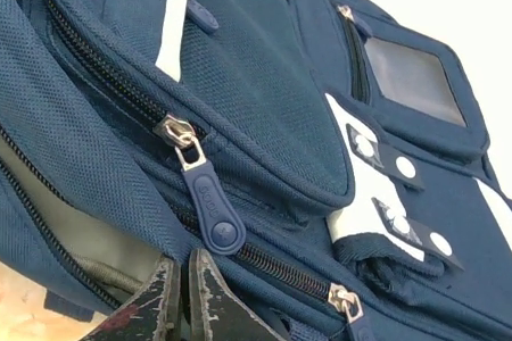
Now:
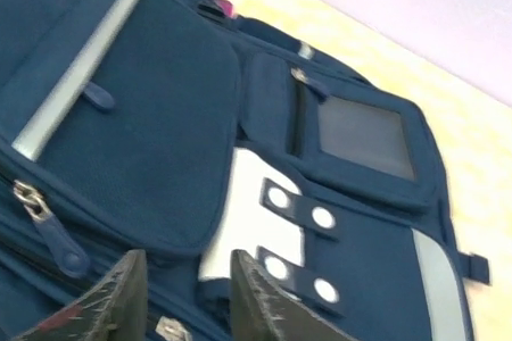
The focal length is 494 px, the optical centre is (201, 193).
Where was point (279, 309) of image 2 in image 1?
on the gripper
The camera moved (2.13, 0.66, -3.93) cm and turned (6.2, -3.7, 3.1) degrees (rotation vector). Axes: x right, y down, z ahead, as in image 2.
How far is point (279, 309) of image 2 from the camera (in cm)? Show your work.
Match in image 1: it moves with the camera, so can't triangulate
Depth ≈ 9.8 cm
